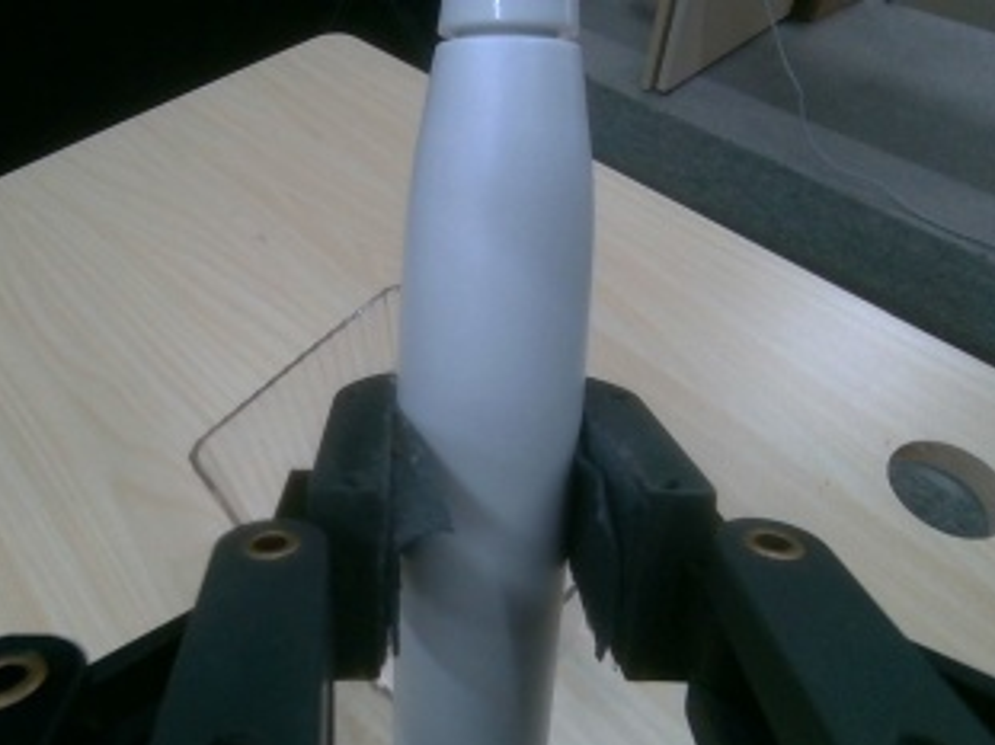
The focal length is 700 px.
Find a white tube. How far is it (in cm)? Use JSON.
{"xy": [503, 212], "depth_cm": 8.1}
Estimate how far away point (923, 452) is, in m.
0.328
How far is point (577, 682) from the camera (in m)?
0.264
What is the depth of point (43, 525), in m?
0.310
